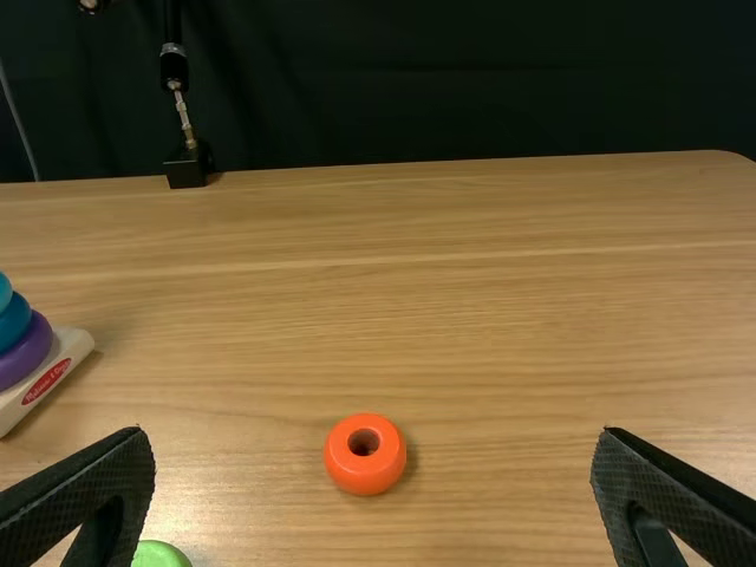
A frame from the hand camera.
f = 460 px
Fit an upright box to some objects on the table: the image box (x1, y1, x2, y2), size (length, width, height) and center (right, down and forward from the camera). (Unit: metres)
1. orange ring: [324, 413, 406, 495], [0.041, 0.039, 0.021], [-0.006, 0.094, 0.243] m

